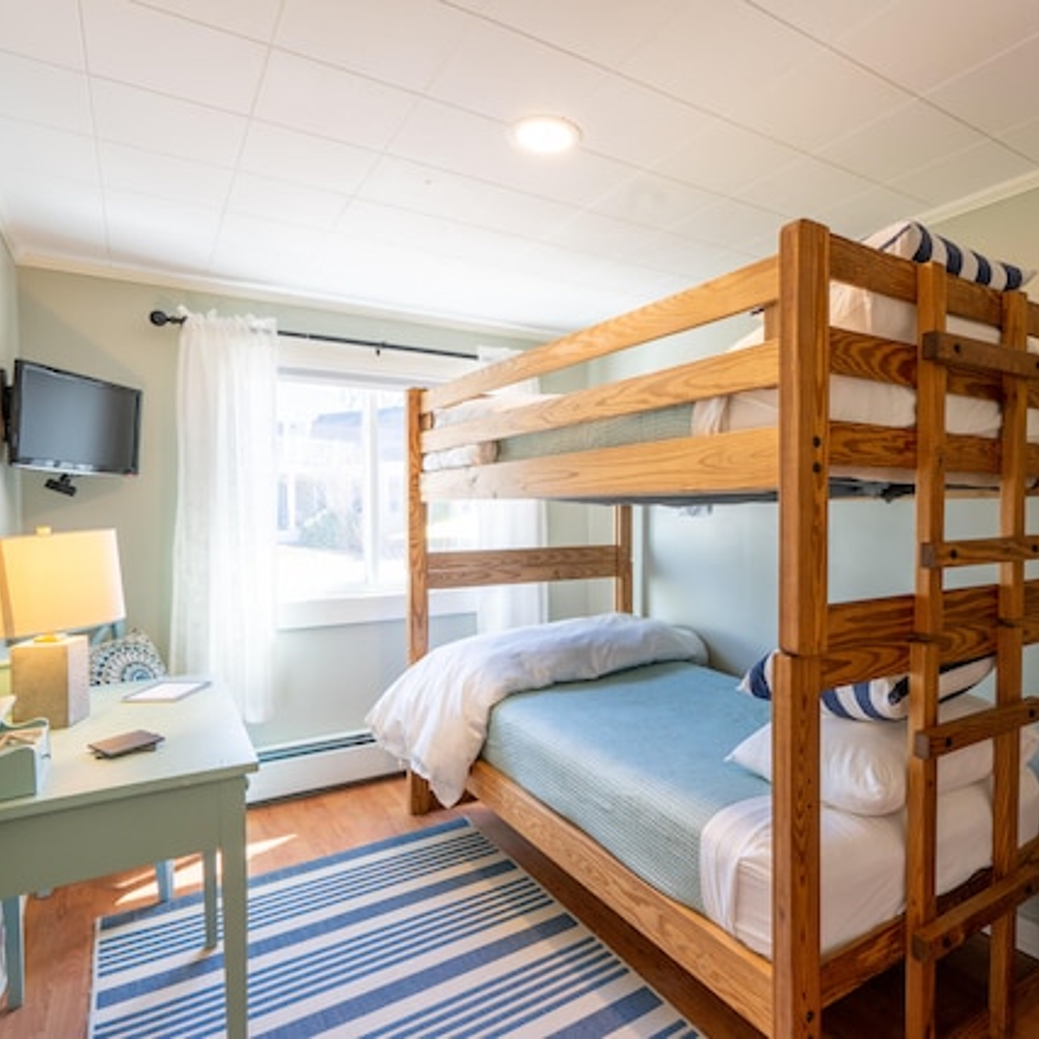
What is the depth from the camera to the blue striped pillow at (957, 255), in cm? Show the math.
Edge pixels: (880, 230), (1029, 282)
True size across the view ≈ 33.1 cm
Apparent size = √((1029 - 880)² + (282 - 230)²) = 158 px
Focal length ≈ 720 px
Depth = focal length · true size / apparent size = 720 · 33.1 / 158 = 150.8 cm
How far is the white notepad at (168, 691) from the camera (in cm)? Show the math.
Edge pixels: (127, 695), (209, 686)
True size across the view ≈ 24.4 cm
Apparent size = √((209 - 127)² + (695 - 686)²) = 82 px
Depth = focal length · true size / apparent size = 720 · 24.4 / 82 = 214.2 cm
